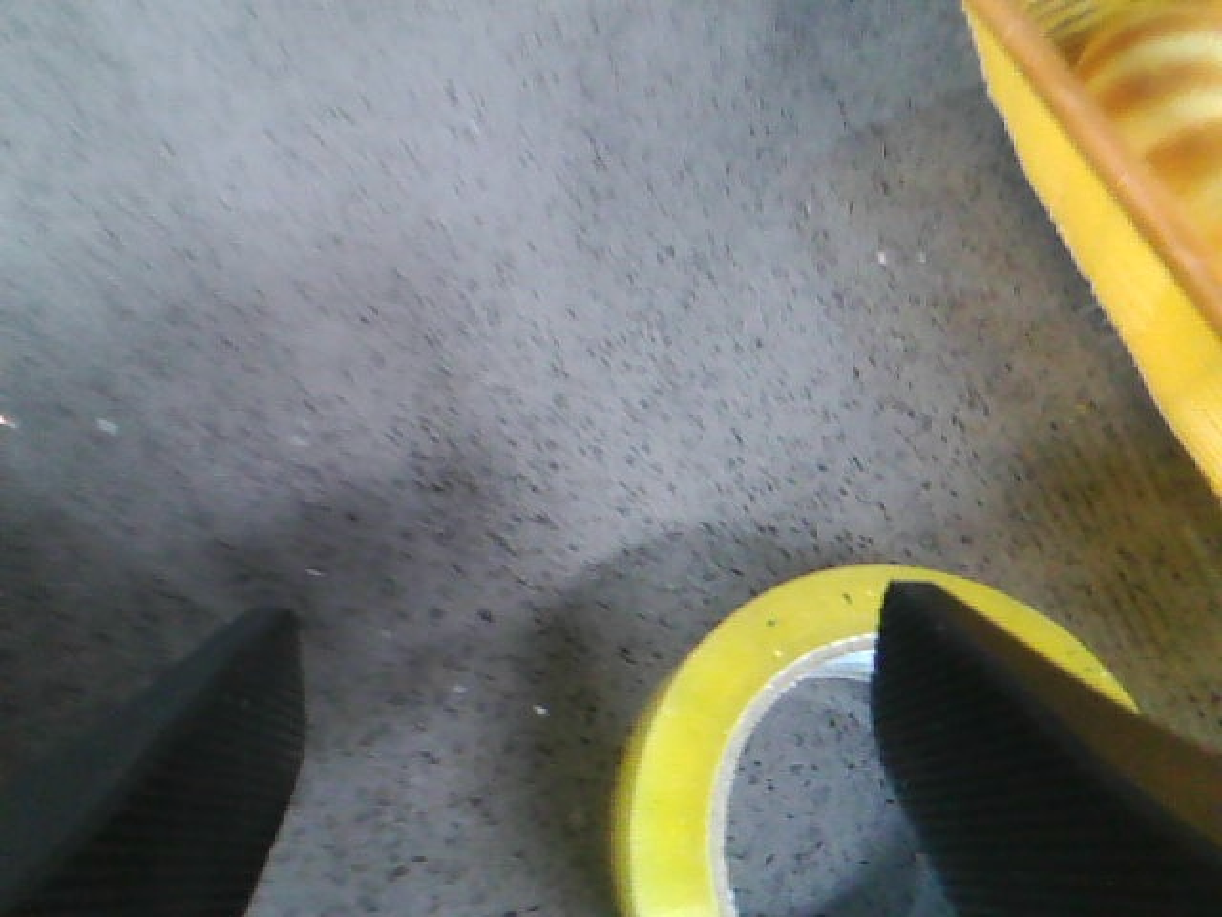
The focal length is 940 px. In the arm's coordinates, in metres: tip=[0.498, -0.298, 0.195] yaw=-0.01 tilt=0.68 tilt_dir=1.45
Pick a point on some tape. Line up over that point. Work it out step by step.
Tape: at (808, 629)
Where the gripper would land: (548, 710)
Offset right in the image ≈ 0.049 m
Offset up in the image ≈ 0.016 m
Image right, in the arm's axes = (cos(yaw), sin(yaw)) = (cos(-0.01), sin(-0.01)) = (1.000, -0.010)
Image up, in the arm's axes = (-sin(yaw), cos(yaw)) = (0.010, 1.000)
Move = offset right × image right + offset up × image up = 0.049 × (1.000, -0.010) + 0.016 × (0.010, 1.000) = (0.049, 0.016) m
Target = tip + move = (0.498, -0.298) + (0.049, 0.016) = (0.547, -0.282) m
Distance to move = √(0.049² + 0.016²) = 0.052 m
Lined up before moving (within 0.02 m)? 0.052 ≥ 0.02, so no
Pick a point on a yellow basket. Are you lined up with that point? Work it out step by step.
Yellow basket: at (1148, 266)
Where the gripper would land: (548, 710)
Offset right in the image ≈ 0.138 m
Offset up in the image ≈ 0.106 m
Image right, in the arm's axes = (cos(yaw), sin(yaw)) = (cos(-0.01), sin(-0.01)) = (1.000, -0.010)
Image up, in the arm's axes = (-sin(yaw), cos(yaw)) = (0.010, 1.000)
Move = offset right × image right + offset up × image up = 0.138 × (1.000, -0.010) + 0.106 × (0.010, 1.000) = (0.139, 0.105) m
Target = tip + move = (0.498, -0.298) + (0.139, 0.105) = (0.637, -0.193) m
Distance to move = √(0.139² + 0.105²) = 0.174 m
Lined up (within 0.02 m)? 0.174 ≥ 0.02, so no
